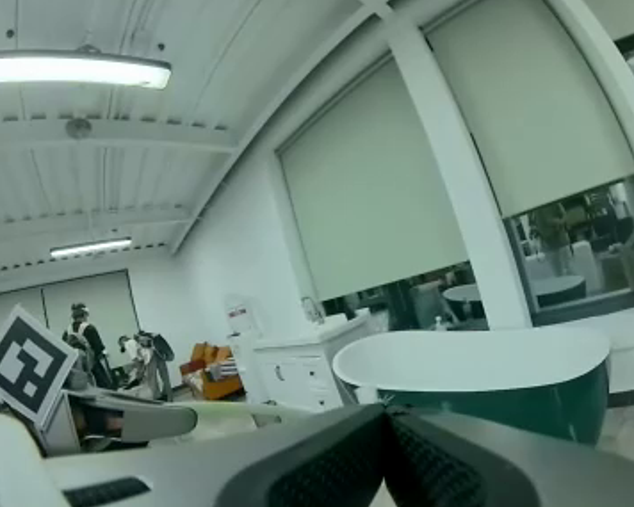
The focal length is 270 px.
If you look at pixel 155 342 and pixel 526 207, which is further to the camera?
pixel 155 342

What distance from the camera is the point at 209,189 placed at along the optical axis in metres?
3.624

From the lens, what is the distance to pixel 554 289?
1.203 meters

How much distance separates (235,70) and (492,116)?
6.452 feet

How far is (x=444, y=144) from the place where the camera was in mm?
1347

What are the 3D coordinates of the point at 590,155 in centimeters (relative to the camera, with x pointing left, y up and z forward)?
(-130.8, 53.2, 86.9)

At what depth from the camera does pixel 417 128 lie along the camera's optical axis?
5.303 ft

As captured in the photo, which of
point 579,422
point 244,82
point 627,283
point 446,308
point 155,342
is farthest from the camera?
point 155,342

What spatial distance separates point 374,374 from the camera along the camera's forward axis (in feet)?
4.601

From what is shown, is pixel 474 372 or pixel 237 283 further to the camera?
pixel 237 283

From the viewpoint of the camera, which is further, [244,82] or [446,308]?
[244,82]

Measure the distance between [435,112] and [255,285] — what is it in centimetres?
255.8

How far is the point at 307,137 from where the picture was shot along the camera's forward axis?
247.5 centimetres

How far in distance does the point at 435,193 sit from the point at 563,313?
110.2cm

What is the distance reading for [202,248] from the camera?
14.965 feet

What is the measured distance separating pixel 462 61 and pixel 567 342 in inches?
67.78

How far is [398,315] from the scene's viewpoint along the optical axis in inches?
78.69

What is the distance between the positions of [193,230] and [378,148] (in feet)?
13.226

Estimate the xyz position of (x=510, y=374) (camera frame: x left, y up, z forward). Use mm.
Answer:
(-953, -618, 1047)

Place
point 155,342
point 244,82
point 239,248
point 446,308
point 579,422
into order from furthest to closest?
point 155,342
point 239,248
point 244,82
point 446,308
point 579,422

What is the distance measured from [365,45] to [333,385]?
2337 mm

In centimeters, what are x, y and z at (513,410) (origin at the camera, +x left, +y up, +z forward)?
(-63.0, -52.6, 64.8)

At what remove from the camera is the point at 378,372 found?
1419mm
